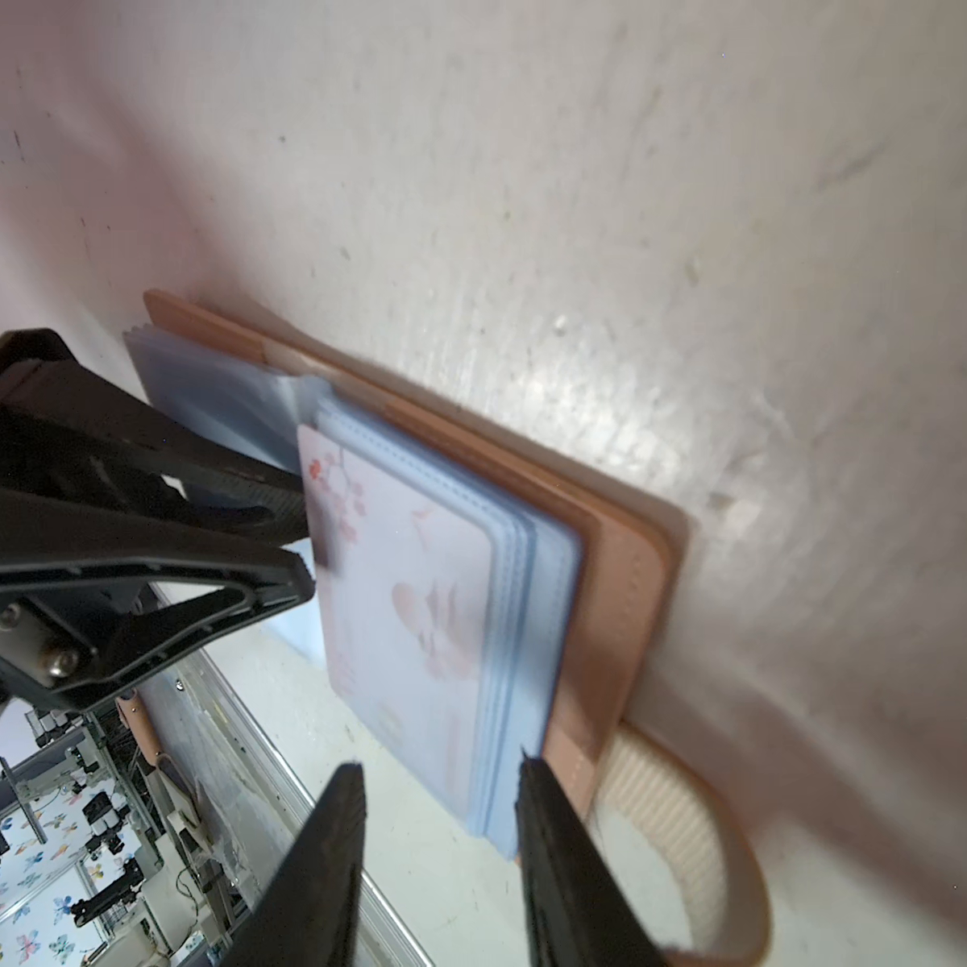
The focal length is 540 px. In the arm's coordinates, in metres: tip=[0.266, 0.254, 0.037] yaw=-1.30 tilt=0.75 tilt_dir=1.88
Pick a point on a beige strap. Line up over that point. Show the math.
Beige strap: pixel (687, 836)
Going straight down, the gripper lands at: (533, 703)
Gap right in the image: about 0.032 m
Gap up in the image: about -0.011 m
Image right, in the arm's axes = (cos(yaw), sin(yaw)) = (cos(-1.30), sin(-1.30)) = (0.267, -0.964)
Image up, in the arm's axes = (-sin(yaw), cos(yaw)) = (0.964, 0.267)
Move = gap right * image right + gap up * image up = 0.032 * (0.267, -0.964) + (-0.011) * (0.964, 0.267) = (-0.002, -0.034) m
Target = tip + move = (0.266, 0.254) + (-0.002, -0.034) = (0.264, 0.220) m
Distance to move = sqrt((-0.002)^2 + (-0.034)^2) = 0.034 m
Lined up already (within 0.02 m)? 0.034 >= 0.02, so no
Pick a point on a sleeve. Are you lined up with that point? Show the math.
Sleeve: pixel (536, 587)
Going straight down, the gripper lands at: (533, 703)
Gap right in the image: about -0.002 m
Gap up in the image: about 0.027 m
Image right, in the arm's axes = (cos(yaw), sin(yaw)) = (cos(-1.30), sin(-1.30)) = (0.267, -0.964)
Image up, in the arm's axes = (-sin(yaw), cos(yaw)) = (0.964, 0.267)
Move = gap right * image right + gap up * image up = -0.002 * (0.267, -0.964) + 0.027 * (0.964, 0.267) = (0.025, 0.009) m
Target = tip + move = (0.266, 0.254) + (0.025, 0.009) = (0.291, 0.263) m
Distance to move = sqrt(0.025^2 + 0.009^2) = 0.027 m
Lined up (within 0.02 m)? 0.027 >= 0.02, so no
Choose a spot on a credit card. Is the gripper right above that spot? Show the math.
Credit card: pixel (411, 587)
Going straight down, the gripper lands at: (533, 703)
Gap right in the image: about -0.033 m
Gap up in the image: about 0.010 m
Image right, in the arm's axes = (cos(yaw), sin(yaw)) = (cos(-1.30), sin(-1.30)) = (0.267, -0.964)
Image up, in the arm's axes = (-sin(yaw), cos(yaw)) = (0.964, 0.267)
Move = gap right * image right + gap up * image up = -0.033 * (0.267, -0.964) + 0.010 * (0.964, 0.267) = (0.001, 0.034) m
Target = tip + move = (0.266, 0.254) + (0.001, 0.034) = (0.267, 0.288) m
Distance to move = sqrt(0.001^2 + 0.034^2) = 0.034 m
Lined up (within 0.02 m)? 0.034 >= 0.02, so no
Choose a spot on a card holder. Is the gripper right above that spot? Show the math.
Card holder: pixel (618, 570)
Going straight down, the gripper lands at: (533, 703)
Gap right in the image: about 0.012 m
Gap up in the image: about 0.036 m
Image right, in the arm's axes = (cos(yaw), sin(yaw)) = (cos(-1.30), sin(-1.30)) = (0.267, -0.964)
Image up, in the arm's axes = (-sin(yaw), cos(yaw)) = (0.964, 0.267)
Move = gap right * image right + gap up * image up = 0.012 * (0.267, -0.964) + 0.036 * (0.964, 0.267) = (0.038, -0.002) m
Target = tip + move = (0.266, 0.254) + (0.038, -0.002) = (0.304, 0.252) m
Distance to move = sqrt(0.038^2 + (-0.002)^2) = 0.038 m
Lined up (within 0.02 m)? 0.038 >= 0.02, so no
